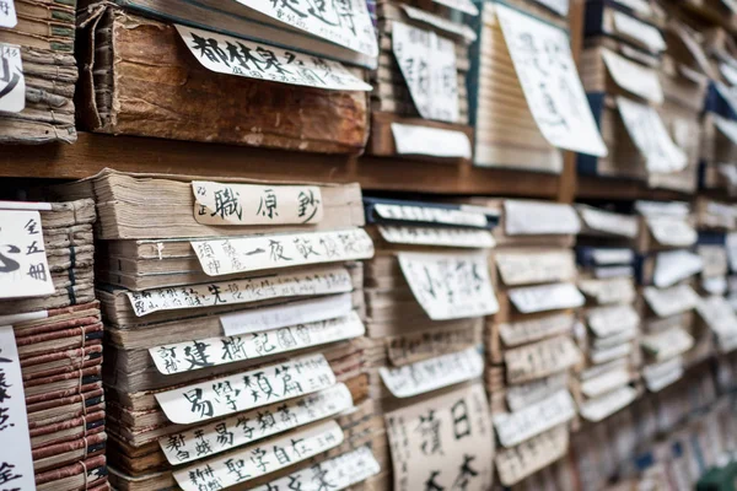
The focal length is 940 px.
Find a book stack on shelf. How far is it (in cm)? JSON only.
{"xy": [607, 313], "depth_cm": 115.3}
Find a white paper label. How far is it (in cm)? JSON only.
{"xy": [243, 291], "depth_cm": 69.1}
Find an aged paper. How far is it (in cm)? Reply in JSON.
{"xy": [256, 204], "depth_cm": 69.6}
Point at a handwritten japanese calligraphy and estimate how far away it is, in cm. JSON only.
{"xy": [252, 425], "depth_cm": 70.4}
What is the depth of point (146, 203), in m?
0.641
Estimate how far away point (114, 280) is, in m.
0.654
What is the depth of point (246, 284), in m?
0.694
